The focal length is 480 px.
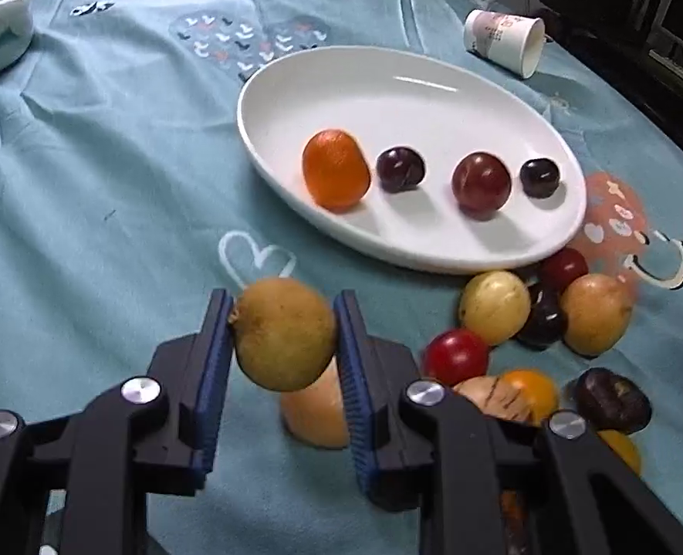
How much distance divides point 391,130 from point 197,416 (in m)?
0.32

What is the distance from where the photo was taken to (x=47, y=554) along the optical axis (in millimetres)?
103

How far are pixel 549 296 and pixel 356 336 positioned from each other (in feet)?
0.60

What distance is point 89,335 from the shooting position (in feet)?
0.67

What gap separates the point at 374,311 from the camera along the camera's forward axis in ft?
0.81

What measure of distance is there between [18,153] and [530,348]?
1.143ft

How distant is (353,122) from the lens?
35.4cm

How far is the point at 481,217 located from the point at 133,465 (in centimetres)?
27.9

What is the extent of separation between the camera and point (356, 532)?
177 millimetres

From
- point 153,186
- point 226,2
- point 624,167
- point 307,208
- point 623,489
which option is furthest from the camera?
point 226,2

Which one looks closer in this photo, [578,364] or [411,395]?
[411,395]

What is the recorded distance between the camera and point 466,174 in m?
0.28

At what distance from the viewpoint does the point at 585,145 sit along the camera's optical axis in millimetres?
401

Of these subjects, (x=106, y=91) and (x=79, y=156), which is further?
(x=106, y=91)

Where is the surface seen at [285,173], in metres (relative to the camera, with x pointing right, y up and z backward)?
(-0.034, 0.065, -0.288)

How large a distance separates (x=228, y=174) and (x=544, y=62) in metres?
0.44

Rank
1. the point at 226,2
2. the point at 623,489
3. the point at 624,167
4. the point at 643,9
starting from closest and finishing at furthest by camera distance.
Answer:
the point at 623,489 < the point at 624,167 < the point at 226,2 < the point at 643,9

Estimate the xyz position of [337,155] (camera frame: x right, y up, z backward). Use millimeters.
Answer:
(-2, 67, -257)

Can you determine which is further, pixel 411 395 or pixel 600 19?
pixel 600 19

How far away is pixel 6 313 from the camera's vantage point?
0.20m

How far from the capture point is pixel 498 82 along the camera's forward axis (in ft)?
1.50

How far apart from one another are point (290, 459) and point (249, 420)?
2.5 cm

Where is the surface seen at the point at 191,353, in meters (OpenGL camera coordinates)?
(-0.030, -0.016, -0.093)
